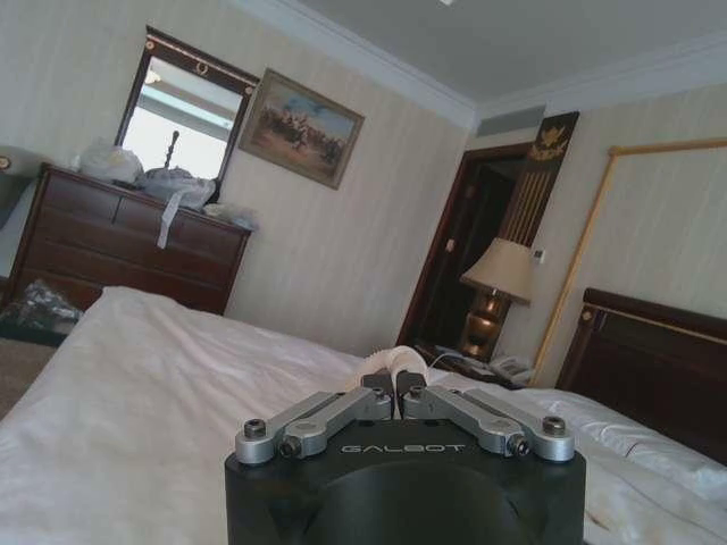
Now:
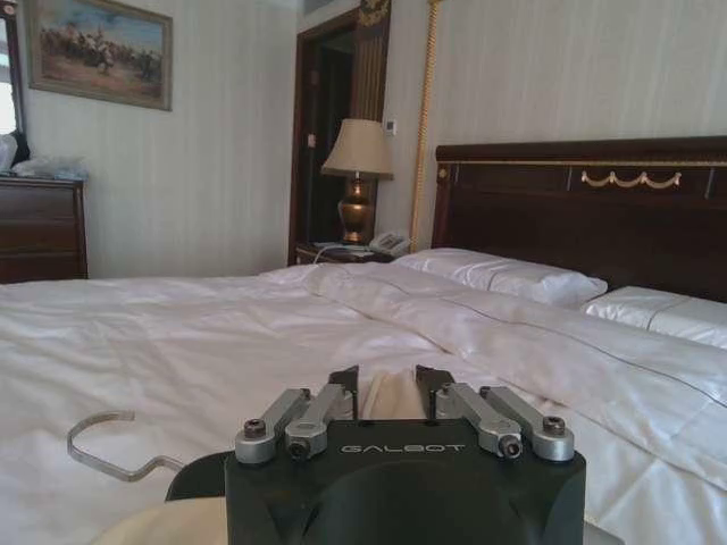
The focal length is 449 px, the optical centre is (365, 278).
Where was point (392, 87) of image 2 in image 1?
[549, 220]
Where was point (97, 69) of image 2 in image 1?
[292, 145]
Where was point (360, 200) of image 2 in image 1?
[490, 316]
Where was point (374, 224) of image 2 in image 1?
[495, 343]
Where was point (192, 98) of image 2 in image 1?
[358, 183]
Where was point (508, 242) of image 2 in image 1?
[649, 410]
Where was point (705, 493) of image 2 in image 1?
out of view
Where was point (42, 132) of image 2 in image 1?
[233, 183]
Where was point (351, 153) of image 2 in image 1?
[495, 270]
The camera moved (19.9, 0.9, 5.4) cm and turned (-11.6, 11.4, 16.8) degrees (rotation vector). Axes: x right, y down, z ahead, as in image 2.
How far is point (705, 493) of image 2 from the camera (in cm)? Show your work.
Same point in image 1: out of view, so can't triangulate
Estimated depth ≈ 56.7 cm
